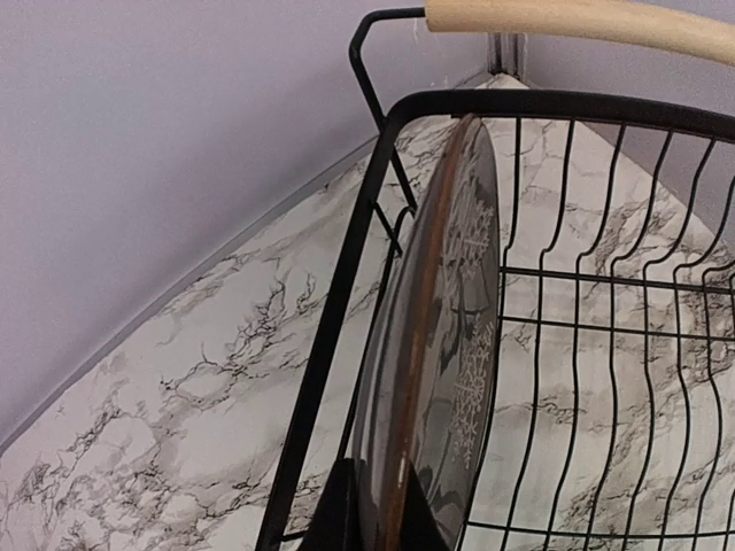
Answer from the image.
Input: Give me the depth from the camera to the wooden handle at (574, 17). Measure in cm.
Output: 11.4
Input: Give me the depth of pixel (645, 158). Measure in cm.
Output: 28.4
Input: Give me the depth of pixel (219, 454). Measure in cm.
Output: 27.8
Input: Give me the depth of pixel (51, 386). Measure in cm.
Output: 35.6
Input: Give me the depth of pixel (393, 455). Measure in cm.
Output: 6.3
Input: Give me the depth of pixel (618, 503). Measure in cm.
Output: 18.8
